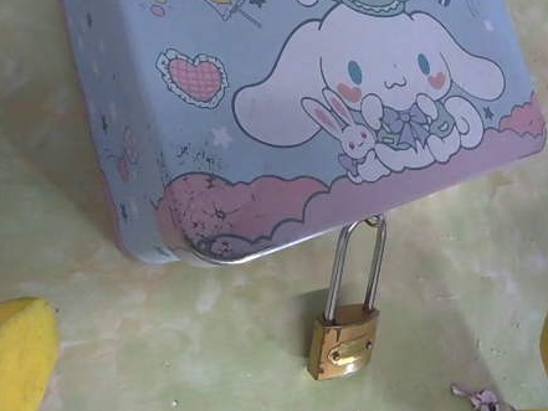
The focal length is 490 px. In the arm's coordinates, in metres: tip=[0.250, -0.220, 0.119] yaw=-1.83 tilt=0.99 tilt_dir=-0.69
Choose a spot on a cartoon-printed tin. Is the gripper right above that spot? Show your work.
Cartoon-printed tin: at (298, 57)
Spot straight below the gripper: (143, 302)
Offset right in the image ≈ 0.017 m
Offset up in the image ≈ 0.072 m
Image right, in the arm's axes = (cos(yaw), sin(yaw)) = (cos(-1.83), sin(-1.83)) = (-0.256, -0.967)
Image up, in the arm's axes = (-sin(yaw), cos(yaw)) = (0.967, -0.256)
Move = offset right × image right + offset up × image up = 0.017 × (-0.256, -0.967) + 0.072 × (0.967, -0.256) = (0.065, -0.035) m
New position = tip + move = (0.250, -0.220) + (0.065, -0.035) = (0.315, -0.255) m
Distance to move = √(0.065² + (-0.035)²) = 0.074 m
Lined up (within 0.02 m)? 0.074 ≥ 0.02, so no
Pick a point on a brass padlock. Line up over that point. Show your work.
Brass padlock: at (343, 343)
Spot straight below the gripper: (143, 302)
Offset right in the image ≈ 0.078 m
Offset up in the image ≈ -0.013 m
Image right, in the arm's axes = (cos(yaw), sin(yaw)) = (cos(-1.83), sin(-1.83)) = (-0.256, -0.967)
Image up, in the arm's axes = (-sin(yaw), cos(yaw)) = (0.967, -0.256)
Move = offset right × image right + offset up × image up = 0.078 × (-0.256, -0.967) + (-0.013) × (0.967, -0.256) = (-0.033, -0.072) m
New position = tip + move = (0.250, -0.220) + (-0.033, -0.072) = (0.217, -0.292) m
Distance to move = √((-0.033)² + (-0.072)²) = 0.079 m
Lined up before the move (within 0.02 m)? 0.079 ≥ 0.02, so no
